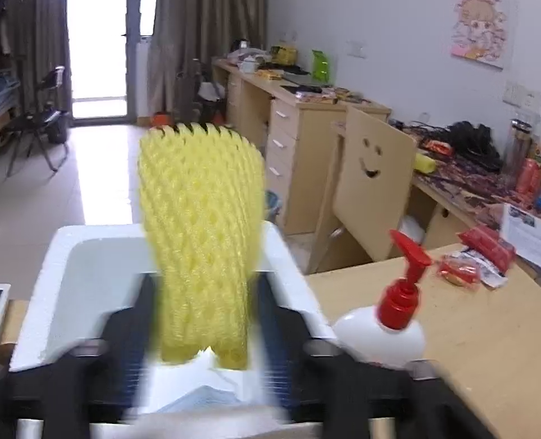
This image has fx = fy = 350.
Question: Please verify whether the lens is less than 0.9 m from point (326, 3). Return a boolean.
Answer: False

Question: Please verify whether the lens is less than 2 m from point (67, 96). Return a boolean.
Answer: False

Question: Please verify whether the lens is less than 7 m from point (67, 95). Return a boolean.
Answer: True

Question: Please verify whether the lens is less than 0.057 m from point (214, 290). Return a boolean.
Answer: False

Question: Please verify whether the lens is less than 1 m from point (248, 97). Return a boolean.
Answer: False

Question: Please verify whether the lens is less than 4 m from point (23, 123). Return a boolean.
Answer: True

